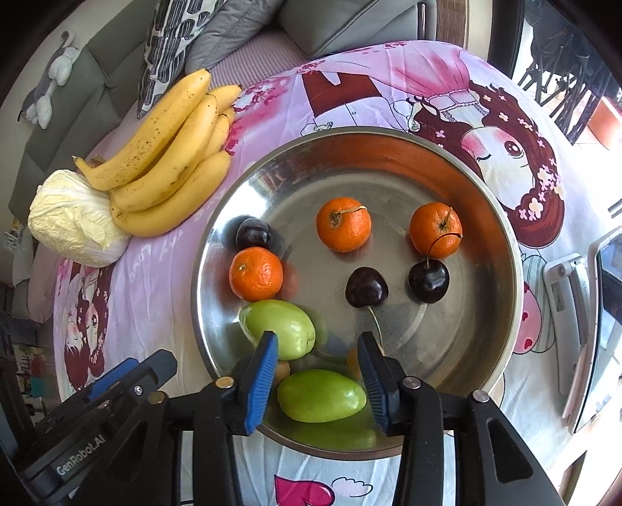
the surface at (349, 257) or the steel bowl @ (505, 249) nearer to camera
steel bowl @ (505, 249)

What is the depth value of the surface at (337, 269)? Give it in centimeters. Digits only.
17.4

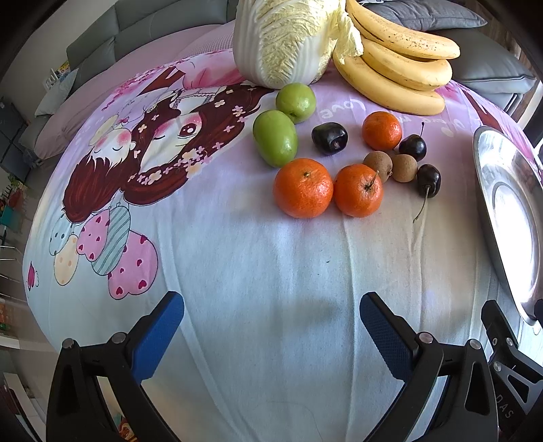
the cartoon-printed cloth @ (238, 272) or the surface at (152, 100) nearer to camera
cartoon-printed cloth @ (238, 272)

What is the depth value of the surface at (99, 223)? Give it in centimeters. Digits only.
21.1

